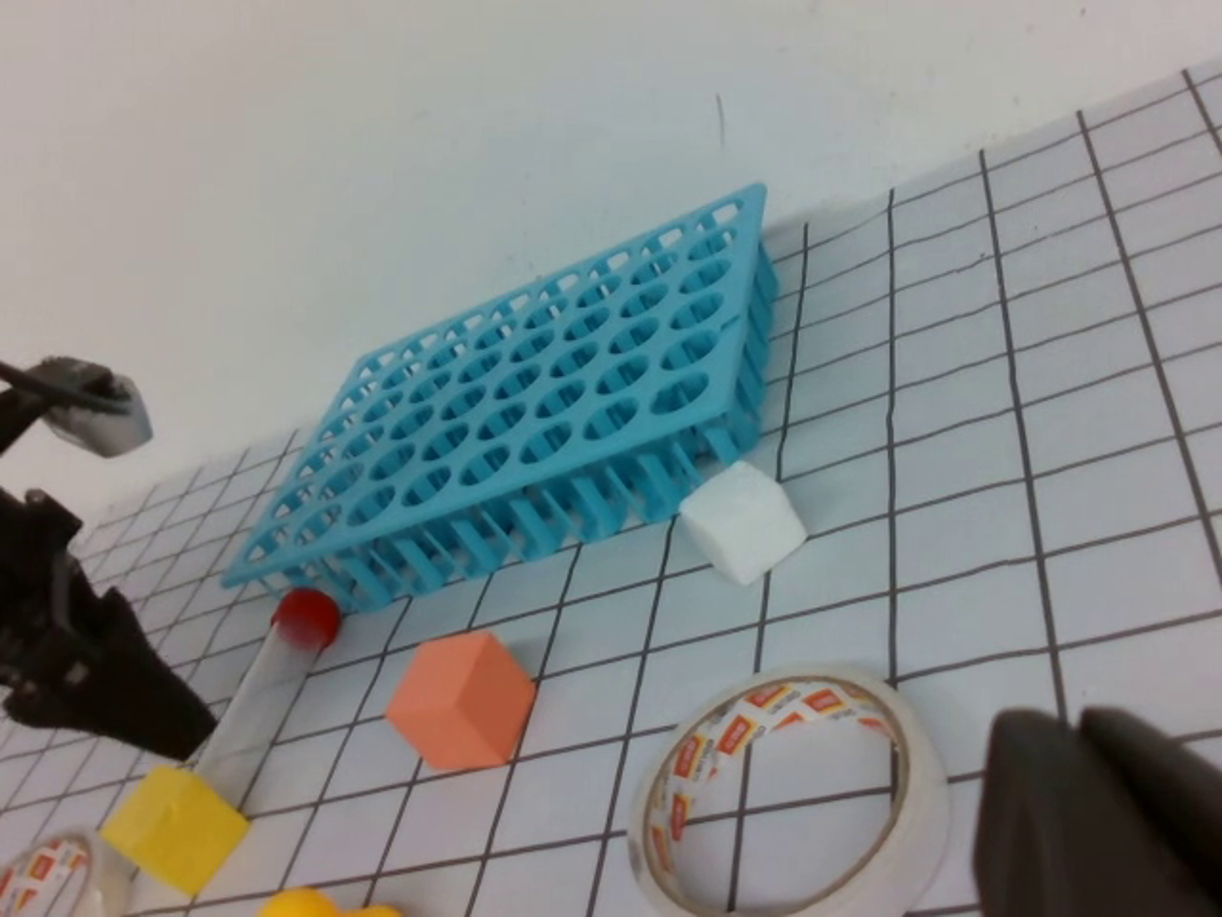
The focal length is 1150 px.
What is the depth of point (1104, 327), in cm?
43.7
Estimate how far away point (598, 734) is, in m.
0.40
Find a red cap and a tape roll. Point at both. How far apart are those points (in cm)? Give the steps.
Red cap: pixel (308, 616), depth ~ 53.5 cm
Tape roll: pixel (69, 874), depth ~ 48.7 cm
Offset across the image ~ 13.4 cm
Depth offset = 53.5 - 48.7 = 4.8 cm
Distance = sqrt(offset across the image**2 + depth offset**2) = sqrt(13.4**2 + 4.8**2) = 14.2 cm
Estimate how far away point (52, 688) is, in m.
0.38
